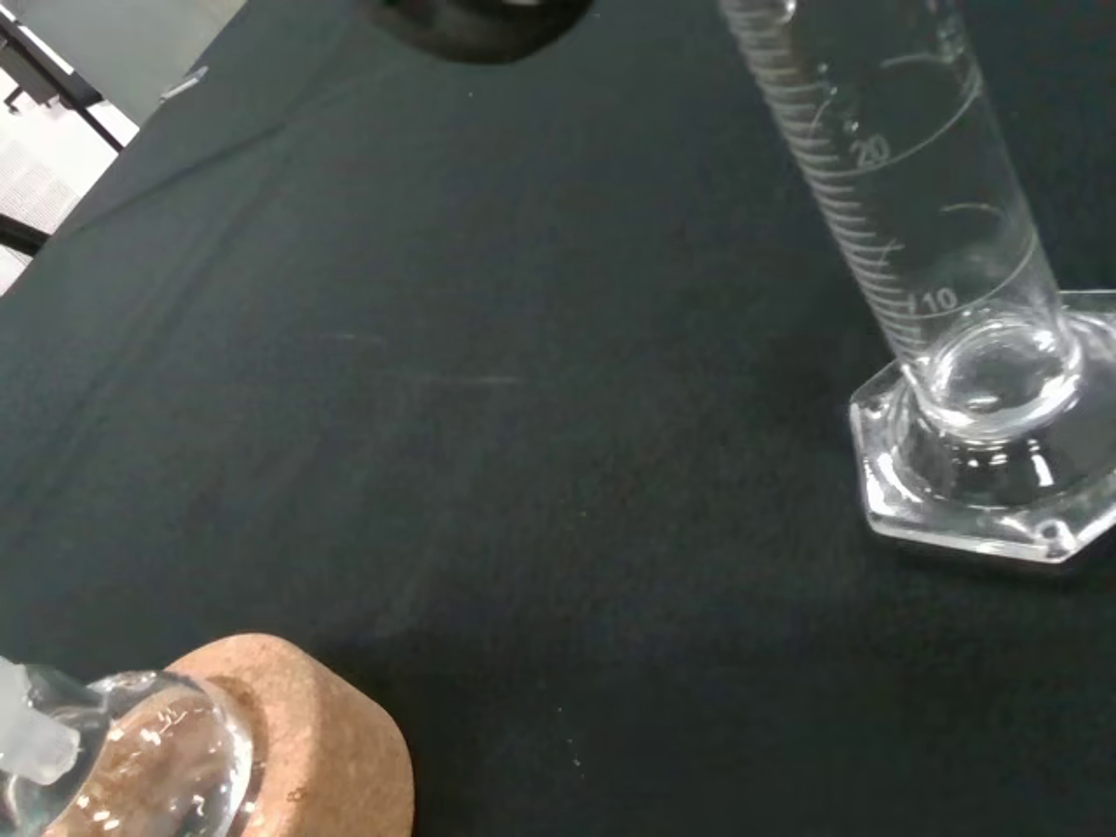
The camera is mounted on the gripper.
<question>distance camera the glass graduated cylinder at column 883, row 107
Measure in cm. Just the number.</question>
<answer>13.7</answer>
